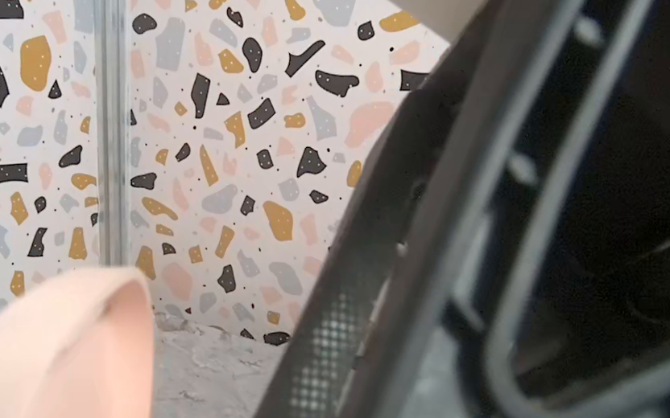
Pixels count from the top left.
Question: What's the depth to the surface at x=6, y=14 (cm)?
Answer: That's 61.9 cm.

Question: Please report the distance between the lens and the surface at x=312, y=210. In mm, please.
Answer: That's 781 mm.

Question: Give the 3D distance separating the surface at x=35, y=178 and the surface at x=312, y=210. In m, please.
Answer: Roughly 0.386 m in a straight line.

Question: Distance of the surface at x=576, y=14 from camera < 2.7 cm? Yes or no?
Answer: no

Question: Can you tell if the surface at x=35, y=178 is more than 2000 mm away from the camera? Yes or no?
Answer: no

